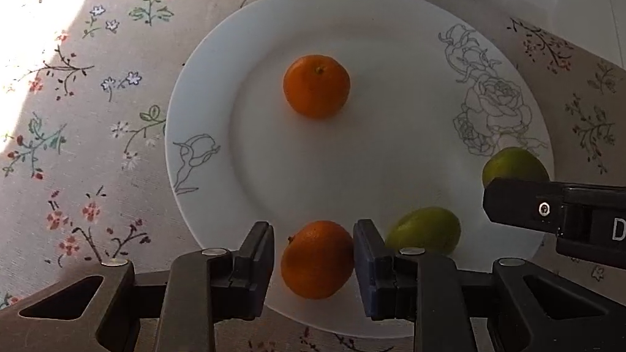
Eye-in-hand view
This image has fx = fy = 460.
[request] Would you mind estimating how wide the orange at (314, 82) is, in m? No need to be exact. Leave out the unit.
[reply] 0.03
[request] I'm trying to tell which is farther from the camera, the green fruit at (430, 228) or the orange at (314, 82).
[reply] orange
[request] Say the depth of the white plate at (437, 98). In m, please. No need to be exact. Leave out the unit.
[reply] 0.25
